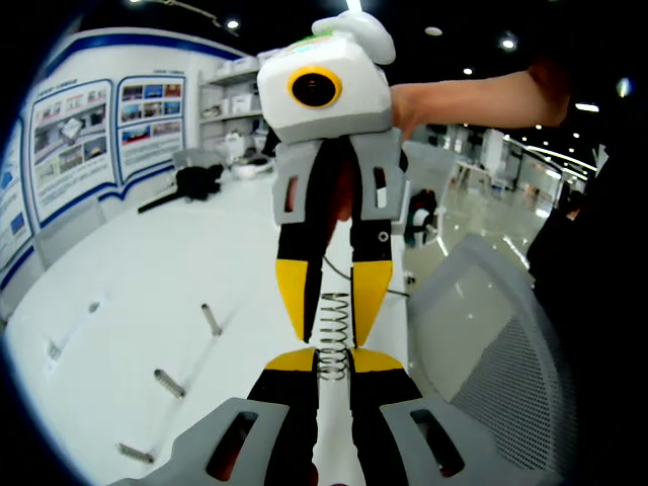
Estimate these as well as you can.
Measured from the camera, the spot at (x=300, y=106) is 98 mm away.
The range from the camera to the spot at (x=194, y=102) is 1821 mm.
The picture puts the spot at (x=190, y=167) at a depth of 860 mm.
The spot at (x=486, y=188) lies at roughly 4393 mm from the camera.
